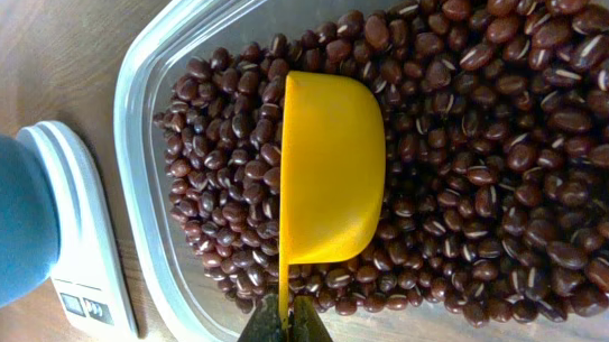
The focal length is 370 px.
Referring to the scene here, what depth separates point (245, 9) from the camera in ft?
0.330

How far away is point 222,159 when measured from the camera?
12.4 cm

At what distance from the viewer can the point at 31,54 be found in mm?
393

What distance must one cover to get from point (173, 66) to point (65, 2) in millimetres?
285

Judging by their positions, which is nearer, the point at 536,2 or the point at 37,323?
the point at 536,2

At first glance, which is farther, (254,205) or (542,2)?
(254,205)

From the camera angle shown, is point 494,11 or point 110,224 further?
point 110,224

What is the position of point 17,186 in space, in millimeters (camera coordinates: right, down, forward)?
(-227, 12, 277)

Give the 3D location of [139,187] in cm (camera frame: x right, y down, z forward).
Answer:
(-6.3, 0.6, 13.6)

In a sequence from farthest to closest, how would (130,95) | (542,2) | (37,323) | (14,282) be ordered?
(37,323)
(14,282)
(130,95)
(542,2)

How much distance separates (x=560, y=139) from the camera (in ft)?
0.295

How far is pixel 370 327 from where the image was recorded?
0.168m

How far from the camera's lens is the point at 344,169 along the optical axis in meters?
0.098

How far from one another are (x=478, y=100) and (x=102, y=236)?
0.318 meters

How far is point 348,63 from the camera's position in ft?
0.356

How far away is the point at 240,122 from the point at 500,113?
0.077m

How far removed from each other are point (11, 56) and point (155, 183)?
17.85 inches

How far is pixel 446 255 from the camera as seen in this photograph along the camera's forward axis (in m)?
0.105

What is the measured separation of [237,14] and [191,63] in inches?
1.14

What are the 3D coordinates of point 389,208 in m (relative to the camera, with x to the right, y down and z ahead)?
(0.026, 0.011, 0.111)

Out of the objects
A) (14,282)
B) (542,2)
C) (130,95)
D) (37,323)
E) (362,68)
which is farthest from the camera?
(37,323)

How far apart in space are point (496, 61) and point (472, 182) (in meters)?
0.032

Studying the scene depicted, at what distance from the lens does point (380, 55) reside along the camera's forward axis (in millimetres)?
105
